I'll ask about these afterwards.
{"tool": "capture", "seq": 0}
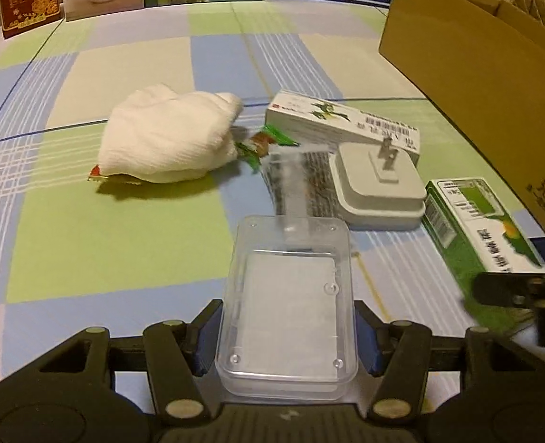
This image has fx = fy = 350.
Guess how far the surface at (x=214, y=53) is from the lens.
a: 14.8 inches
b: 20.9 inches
a
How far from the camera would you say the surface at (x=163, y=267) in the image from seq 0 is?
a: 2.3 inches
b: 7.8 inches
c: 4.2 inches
b
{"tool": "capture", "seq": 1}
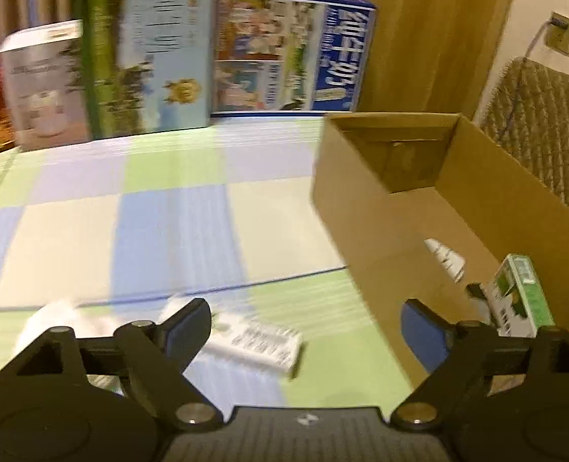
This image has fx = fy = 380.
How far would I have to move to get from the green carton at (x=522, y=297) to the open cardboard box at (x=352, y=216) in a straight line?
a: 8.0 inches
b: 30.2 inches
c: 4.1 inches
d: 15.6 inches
a
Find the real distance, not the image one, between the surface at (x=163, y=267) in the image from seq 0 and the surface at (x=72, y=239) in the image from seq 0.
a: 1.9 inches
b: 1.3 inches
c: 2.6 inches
c
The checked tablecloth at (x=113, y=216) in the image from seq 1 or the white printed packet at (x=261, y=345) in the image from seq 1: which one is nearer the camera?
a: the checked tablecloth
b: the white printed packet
b
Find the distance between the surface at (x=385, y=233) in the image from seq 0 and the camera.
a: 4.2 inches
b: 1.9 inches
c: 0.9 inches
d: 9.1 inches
d
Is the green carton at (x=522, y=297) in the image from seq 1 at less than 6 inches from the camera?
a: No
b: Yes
a
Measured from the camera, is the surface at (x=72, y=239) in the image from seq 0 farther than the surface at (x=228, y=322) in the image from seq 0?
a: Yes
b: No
a
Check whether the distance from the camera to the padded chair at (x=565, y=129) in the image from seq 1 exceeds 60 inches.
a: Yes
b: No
b
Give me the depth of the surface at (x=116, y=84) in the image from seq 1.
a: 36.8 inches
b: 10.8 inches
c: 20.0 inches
c
